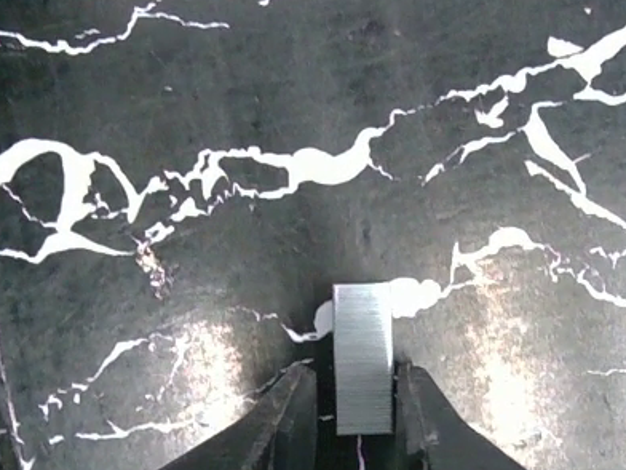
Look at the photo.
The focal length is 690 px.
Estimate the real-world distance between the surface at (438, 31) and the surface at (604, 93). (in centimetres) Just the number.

4.0

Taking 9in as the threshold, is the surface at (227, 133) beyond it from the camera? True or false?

False

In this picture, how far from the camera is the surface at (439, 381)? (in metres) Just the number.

0.150

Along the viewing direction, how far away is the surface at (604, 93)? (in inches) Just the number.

6.1

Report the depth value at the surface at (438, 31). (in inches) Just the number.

6.2

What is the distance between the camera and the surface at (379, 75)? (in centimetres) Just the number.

15.7

